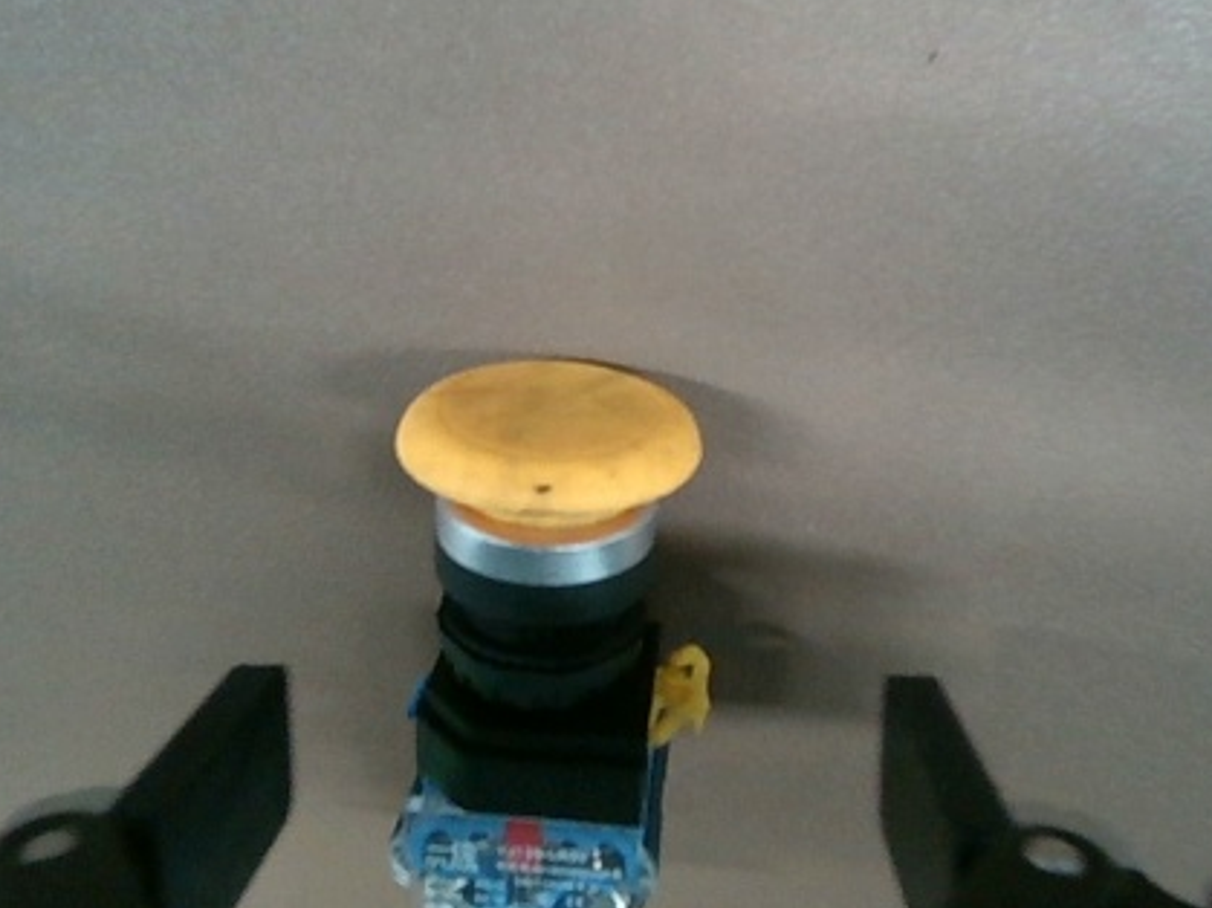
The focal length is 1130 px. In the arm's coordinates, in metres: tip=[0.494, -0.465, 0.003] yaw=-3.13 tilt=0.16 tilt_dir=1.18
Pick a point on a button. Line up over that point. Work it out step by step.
Button: at (545, 634)
Going straight down, the gripper lands at: (586, 748)
Offset right in the image ≈ -0.003 m
Offset up in the image ≈ 0.027 m
Image right, in the arm's axes = (cos(yaw), sin(yaw)) = (cos(-3.13), sin(-3.13)) = (-1.000, -0.012)
Image up, in the arm's axes = (-sin(yaw), cos(yaw)) = (0.012, -1.000)
Move = offset right × image right + offset up × image up = -0.003 × (-1.000, -0.012) + 0.027 × (0.012, -1.000) = (0.003, -0.027) m
New position = tip + move = (0.494, -0.465) + (0.003, -0.027) = (0.497, -0.492) m
Distance to move = √(0.003² + (-0.027)²) = 0.027 m
Lined up already (within 0.02 m)? 0.027 ≥ 0.02, so no
